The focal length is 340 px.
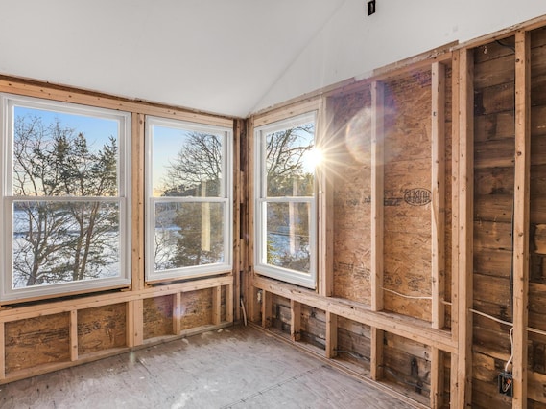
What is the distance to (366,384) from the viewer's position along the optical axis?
2.68 meters

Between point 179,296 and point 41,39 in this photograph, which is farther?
point 179,296

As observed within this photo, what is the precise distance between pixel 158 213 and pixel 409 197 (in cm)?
243

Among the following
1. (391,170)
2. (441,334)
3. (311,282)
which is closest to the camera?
(441,334)

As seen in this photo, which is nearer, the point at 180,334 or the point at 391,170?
the point at 391,170

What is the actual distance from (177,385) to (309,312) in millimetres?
1413

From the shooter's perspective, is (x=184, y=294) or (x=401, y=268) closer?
(x=401, y=268)

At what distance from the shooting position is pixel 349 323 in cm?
307

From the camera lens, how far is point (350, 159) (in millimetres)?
3015

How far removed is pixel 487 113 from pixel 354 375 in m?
2.22

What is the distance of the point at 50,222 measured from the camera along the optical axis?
295 centimetres

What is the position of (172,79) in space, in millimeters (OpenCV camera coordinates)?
(-958, -1186, 3194)

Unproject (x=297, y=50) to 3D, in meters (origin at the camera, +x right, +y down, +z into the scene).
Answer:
(0.24, -1.48, 3.24)

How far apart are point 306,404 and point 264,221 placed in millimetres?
1980

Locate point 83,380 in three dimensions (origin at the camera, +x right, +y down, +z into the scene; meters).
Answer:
(-1.55, 1.45, 2.75)

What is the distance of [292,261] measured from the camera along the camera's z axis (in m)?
3.61

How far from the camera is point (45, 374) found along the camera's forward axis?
2850mm

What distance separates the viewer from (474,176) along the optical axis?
222 cm

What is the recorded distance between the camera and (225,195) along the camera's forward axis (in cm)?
402

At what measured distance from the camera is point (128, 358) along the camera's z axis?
3.14 m

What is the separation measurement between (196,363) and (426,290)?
2.08 metres

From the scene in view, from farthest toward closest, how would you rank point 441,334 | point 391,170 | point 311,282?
point 311,282 > point 391,170 > point 441,334

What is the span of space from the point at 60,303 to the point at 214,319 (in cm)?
160
